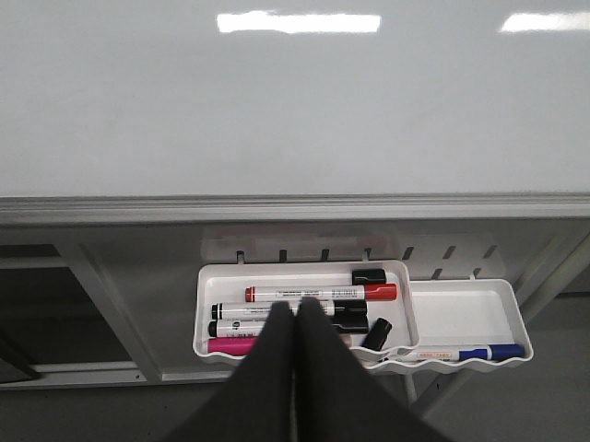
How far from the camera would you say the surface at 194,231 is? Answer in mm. 319
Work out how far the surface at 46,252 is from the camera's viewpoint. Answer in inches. 15.2
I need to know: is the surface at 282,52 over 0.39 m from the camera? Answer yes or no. no
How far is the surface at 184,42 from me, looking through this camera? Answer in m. 0.264
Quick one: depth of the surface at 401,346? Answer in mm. 397
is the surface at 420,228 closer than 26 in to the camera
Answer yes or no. yes
